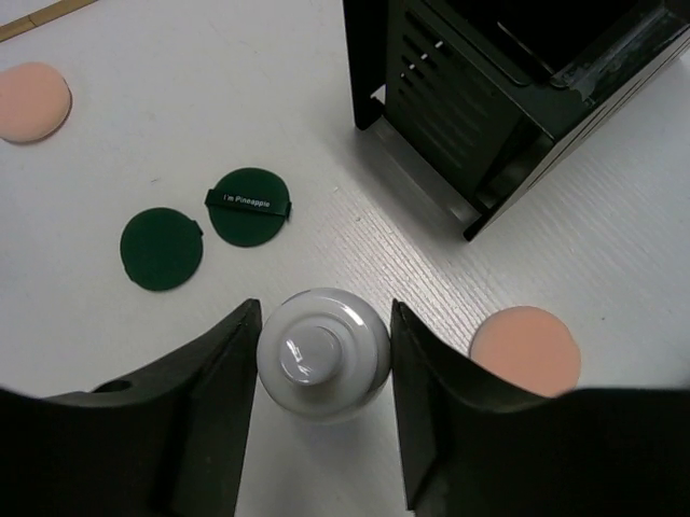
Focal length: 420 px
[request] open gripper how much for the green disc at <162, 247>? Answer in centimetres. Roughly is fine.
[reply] Close to 5 centimetres.
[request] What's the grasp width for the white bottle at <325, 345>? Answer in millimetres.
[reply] My estimate is 40 millimetres.
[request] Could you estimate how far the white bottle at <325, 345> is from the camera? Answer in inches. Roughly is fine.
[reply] Looks like 5 inches.
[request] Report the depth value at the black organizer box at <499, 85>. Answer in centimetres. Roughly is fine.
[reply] It's roughly 14 centimetres from the lens.
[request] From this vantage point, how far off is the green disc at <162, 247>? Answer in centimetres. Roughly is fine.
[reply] Roughly 27 centimetres from the viewpoint.
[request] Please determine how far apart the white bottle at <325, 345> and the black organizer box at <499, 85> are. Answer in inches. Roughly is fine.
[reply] My estimate is 4 inches.
